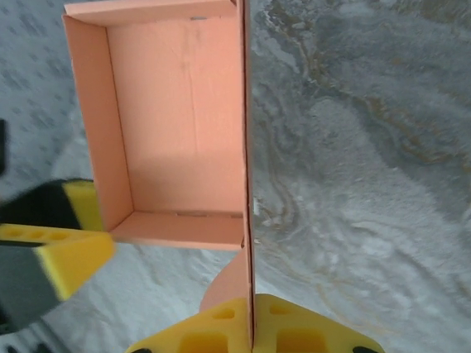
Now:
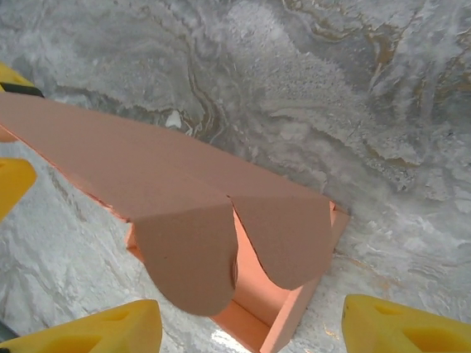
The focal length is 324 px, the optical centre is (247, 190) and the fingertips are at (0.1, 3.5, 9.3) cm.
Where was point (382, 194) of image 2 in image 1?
out of view
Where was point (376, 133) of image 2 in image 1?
[469, 270]
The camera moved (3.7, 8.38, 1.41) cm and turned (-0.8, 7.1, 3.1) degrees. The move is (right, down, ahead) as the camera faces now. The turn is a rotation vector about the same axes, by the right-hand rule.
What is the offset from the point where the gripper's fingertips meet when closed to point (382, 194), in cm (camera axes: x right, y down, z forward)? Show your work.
Match in image 1: out of view, so can't triangulate
Depth by eye ≈ 21.4 cm
Right of the camera = (x - centre x) × depth / focal length = (382 - 247) × 21.4 / 324 = 8.9 cm
Down from the camera = (y - centre y) × depth / focal length = (194 - 190) × 21.4 / 324 = 0.3 cm
From the fingertips = (right, down, depth) - fingertips = (8.9, 0.3, 21.4) - (0.1, 3.5, 9.3) = (8.8, -3.2, 12.1) cm
Between the fingers? no
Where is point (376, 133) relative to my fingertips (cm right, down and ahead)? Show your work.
Match in image 1: (469, 270)
Lens distortion: small
Corrected for the turn = (469, 270) rotated by (0.8, -7.1, -3.1) degrees = (417, 249)
Shift in y = 249 - 133 = 116 px
Pixels from centre = 249 - 190 = 59 px
Depth = (focal length × move down - pixels from centre × move ahead) / shift = (324 × 8.38 - 59 × 1.41) / 116 = (2715.12 - 83.19) / 116 = 2631.93 / 116 = 22.7 cm
Right of the camera = (x - centre x) × depth / focal length = (376 - 247) × 22.7 / 324 = 9.0 cm
Down from the camera = (y - centre y) × depth / focal length = (133 - 190) × 22.7 / 324 = -4.0 cm
From the fingertips = (right, down, depth) - fingertips = (9.0, -4.0, 22.7) - (0.1, 3.5, 9.3) = (8.9, -7.5, 13.4) cm
Between the fingers? no
